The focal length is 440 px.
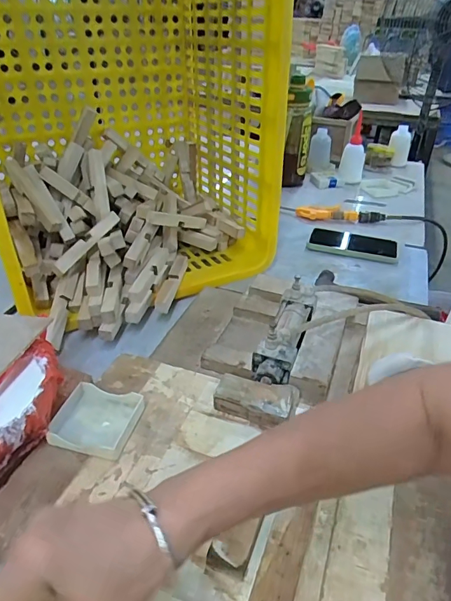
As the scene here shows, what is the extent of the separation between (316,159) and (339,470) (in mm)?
1099

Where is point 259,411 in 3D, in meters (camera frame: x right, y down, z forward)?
(0.034, 0.111, 0.444)

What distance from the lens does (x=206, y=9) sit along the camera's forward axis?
27.97 inches

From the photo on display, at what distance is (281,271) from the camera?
773 millimetres

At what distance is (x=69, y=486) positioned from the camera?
398 millimetres

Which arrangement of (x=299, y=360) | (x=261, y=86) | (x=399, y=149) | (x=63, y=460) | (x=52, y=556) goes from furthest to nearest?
(x=399, y=149) → (x=261, y=86) → (x=299, y=360) → (x=63, y=460) → (x=52, y=556)

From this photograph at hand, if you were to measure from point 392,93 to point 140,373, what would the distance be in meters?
1.997

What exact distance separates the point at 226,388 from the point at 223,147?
1.609ft

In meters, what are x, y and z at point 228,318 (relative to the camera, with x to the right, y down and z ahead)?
(0.004, 0.026, 0.644)

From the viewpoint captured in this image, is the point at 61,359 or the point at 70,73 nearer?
the point at 61,359

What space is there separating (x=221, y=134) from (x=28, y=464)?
60.9 cm

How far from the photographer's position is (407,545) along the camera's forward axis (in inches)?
15.12

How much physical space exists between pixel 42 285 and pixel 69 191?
16.1 cm

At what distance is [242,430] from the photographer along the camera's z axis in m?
0.448

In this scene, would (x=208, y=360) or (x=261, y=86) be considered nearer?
(x=208, y=360)

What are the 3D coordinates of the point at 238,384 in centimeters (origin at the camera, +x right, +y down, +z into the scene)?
(1.3, 8.9, 46.8)

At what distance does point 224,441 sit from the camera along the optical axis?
437 mm

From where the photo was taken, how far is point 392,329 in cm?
61.6

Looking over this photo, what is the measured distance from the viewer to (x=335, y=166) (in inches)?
49.38

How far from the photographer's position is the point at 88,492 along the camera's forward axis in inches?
15.53

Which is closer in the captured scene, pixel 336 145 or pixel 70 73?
pixel 70 73

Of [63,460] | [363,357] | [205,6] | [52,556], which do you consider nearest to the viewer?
[52,556]

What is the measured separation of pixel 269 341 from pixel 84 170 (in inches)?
17.79
